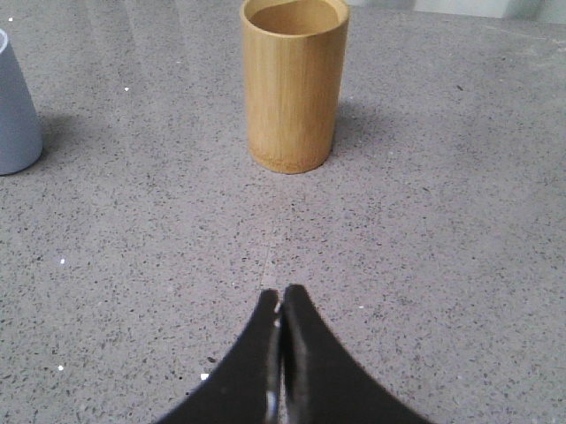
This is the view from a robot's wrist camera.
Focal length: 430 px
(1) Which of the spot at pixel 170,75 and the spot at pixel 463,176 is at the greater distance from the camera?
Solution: spot at pixel 170,75
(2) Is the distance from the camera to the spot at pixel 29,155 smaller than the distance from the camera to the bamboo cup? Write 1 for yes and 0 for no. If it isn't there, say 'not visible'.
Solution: 0
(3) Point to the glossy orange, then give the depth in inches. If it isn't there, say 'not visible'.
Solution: not visible
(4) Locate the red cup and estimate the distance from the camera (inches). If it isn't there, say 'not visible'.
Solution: not visible
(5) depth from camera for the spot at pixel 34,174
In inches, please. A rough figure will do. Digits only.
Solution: 15
